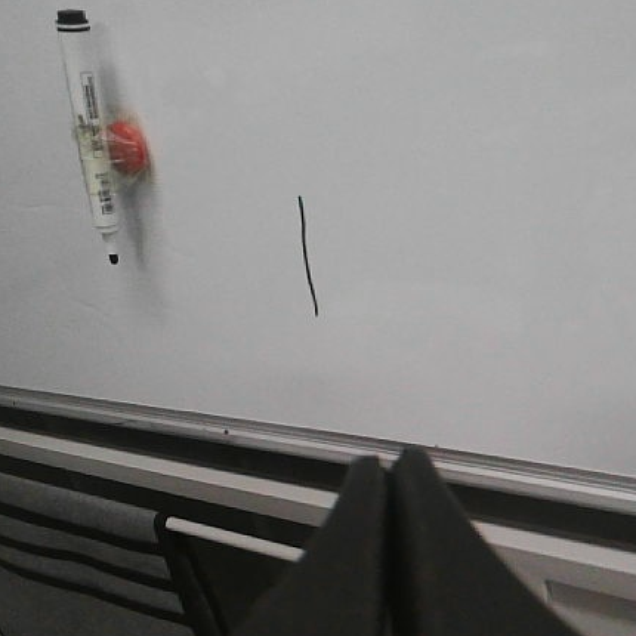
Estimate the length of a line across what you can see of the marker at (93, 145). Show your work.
Physical size: about 14.1 cm
Edge pixels: (70, 10), (114, 263)
Apparent size = sqrt((114 - 70)^2 + (263 - 10)^2) = 257 px
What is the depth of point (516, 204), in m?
0.310
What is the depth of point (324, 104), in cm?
33.4
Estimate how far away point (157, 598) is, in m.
0.625
